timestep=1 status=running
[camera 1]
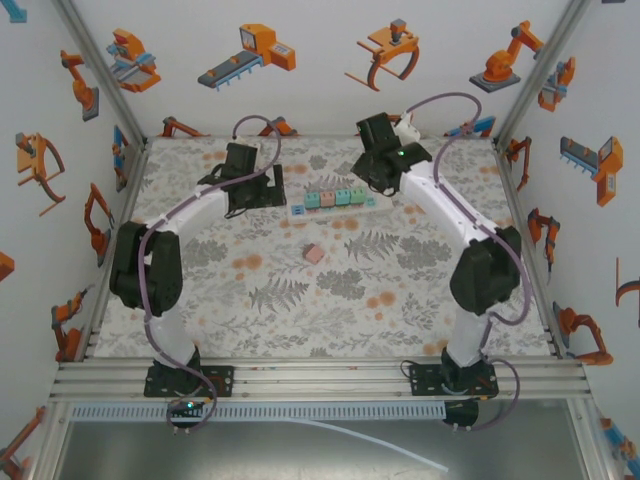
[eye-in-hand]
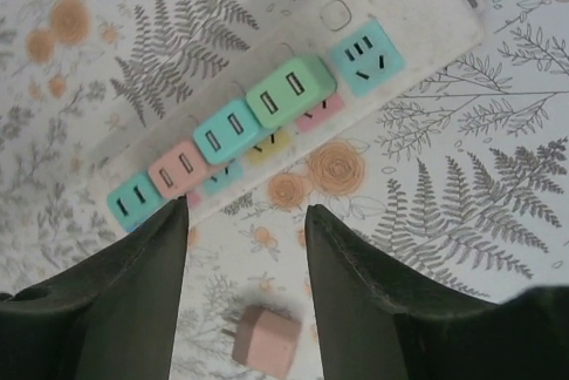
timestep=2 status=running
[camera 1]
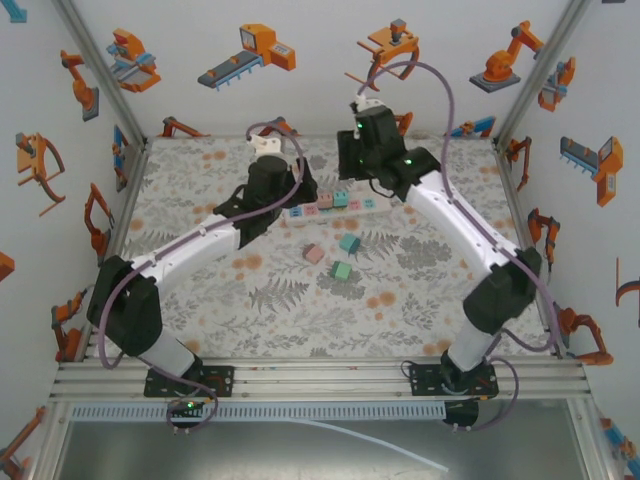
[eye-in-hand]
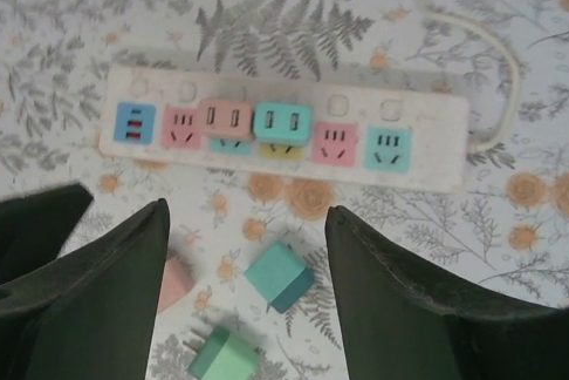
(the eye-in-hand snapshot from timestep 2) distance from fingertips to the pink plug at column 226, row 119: 19.2cm
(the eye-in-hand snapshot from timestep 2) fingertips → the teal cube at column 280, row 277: 23.7cm
